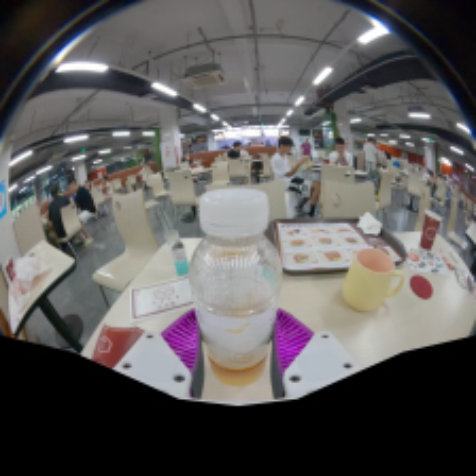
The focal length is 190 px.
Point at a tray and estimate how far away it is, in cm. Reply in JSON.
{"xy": [385, 239], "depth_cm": 45.8}
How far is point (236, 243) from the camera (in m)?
0.089
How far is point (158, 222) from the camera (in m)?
3.323
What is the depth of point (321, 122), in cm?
618.8
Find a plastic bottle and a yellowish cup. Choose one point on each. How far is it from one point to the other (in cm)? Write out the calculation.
Plastic bottle: pixel (234, 270), depth ≈ 8.8 cm
Yellowish cup: pixel (368, 283), depth ≈ 24.2 cm
Gap across the image ≈ 22.4 cm
Depth gap = 24.2 - 8.8 = 15.4 cm
Distance = √(gap across the image² + depth gap²) = √(22.4² + 15.4²) = 27.2 cm
